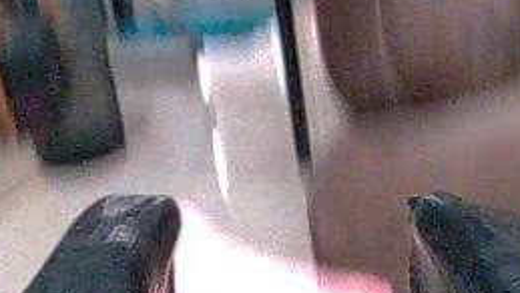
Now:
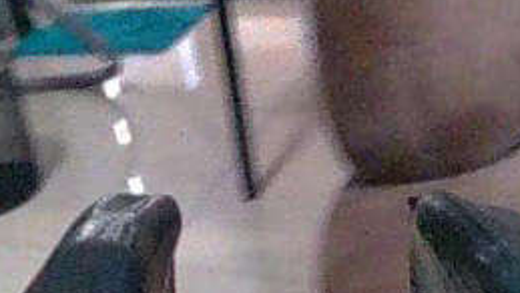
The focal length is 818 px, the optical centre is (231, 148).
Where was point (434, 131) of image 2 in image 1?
[409, 80]
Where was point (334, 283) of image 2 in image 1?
[318, 189]
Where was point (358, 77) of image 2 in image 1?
[348, 34]
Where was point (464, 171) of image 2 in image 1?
[435, 114]
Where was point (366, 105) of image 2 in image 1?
[354, 56]
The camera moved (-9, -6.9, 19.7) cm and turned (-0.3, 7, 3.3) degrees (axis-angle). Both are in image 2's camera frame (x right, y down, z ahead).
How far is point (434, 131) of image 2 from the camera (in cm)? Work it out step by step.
In image 1: (409, 80)
Lens distortion: small
With the camera's turn undone = (409, 80) rotated by (0.3, -7, -3.3) degrees = (302, 70)
Parallax in x = 302 - 434 = -132 px
Pixels from centre = 302 - 231 = 71 px
Depth = (focal length · move right - pixels from centre · move ahead) / parallax = (818 · (-9) - 71 · 19.7) / (-132) = (-7362 - 1398.7) / (-132) = -8760.7 / (-132) = 66.4 cm
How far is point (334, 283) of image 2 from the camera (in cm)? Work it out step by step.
In image 1: (318, 189)
Lens distortion: small
With the camera's turn undone = (318, 189) rotated by (0.3, -7, -3.3) degrees = (220, 182)
Parallax in x = 220 - 334 = -114 px
Pixels from centre = 220 - 231 = -11 px
Depth = (focal length · move right - pixels from centre · move ahead) / parallax = (818 · (-9) - (-11) · 19.7) / (-114) = (-7362 - (-216.7)) / (-114) = -7145.3 / (-114) = 62.7 cm
